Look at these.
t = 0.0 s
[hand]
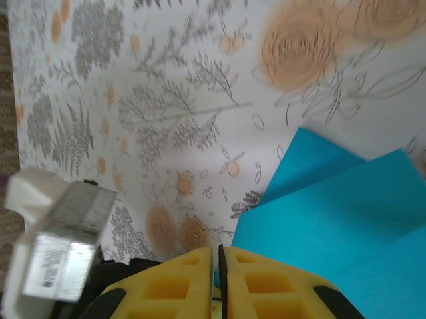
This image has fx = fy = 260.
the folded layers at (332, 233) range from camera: 0.117 metres
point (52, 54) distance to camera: 0.374 metres
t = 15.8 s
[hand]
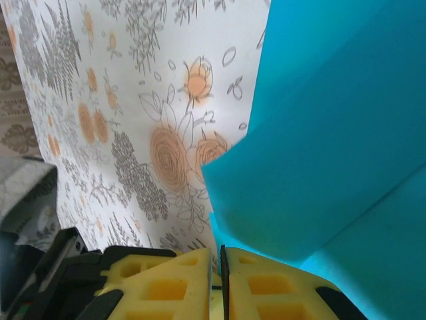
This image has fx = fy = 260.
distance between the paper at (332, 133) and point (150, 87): 0.109 metres
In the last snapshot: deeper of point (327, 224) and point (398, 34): Point (327, 224)
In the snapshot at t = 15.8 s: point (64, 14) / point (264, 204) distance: 0.246 metres
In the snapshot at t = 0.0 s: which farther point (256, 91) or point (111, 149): Point (111, 149)
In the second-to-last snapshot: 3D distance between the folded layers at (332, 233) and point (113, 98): 0.232 metres
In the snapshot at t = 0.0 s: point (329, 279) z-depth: 0.125 metres
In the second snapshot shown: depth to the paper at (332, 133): 0.074 metres
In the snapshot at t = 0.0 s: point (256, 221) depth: 0.144 metres
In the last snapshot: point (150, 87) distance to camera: 0.150 metres
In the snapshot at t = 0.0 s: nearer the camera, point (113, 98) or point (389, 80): Point (389, 80)
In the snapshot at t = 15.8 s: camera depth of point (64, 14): 0.228 metres
